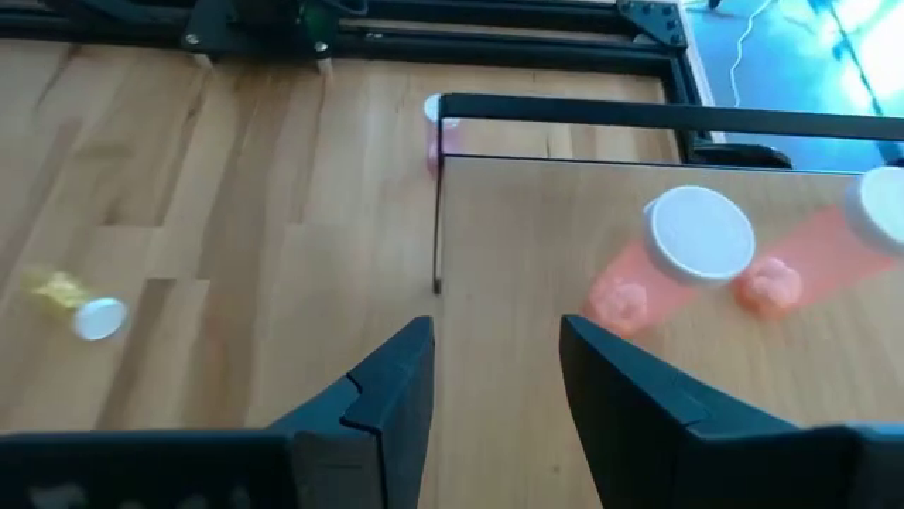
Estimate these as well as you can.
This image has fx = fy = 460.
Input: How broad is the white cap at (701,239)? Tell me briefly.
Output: That'd be about 2.6 centimetres.
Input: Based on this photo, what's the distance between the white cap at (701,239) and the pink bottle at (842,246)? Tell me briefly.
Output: Somewhere around 5.2 centimetres.
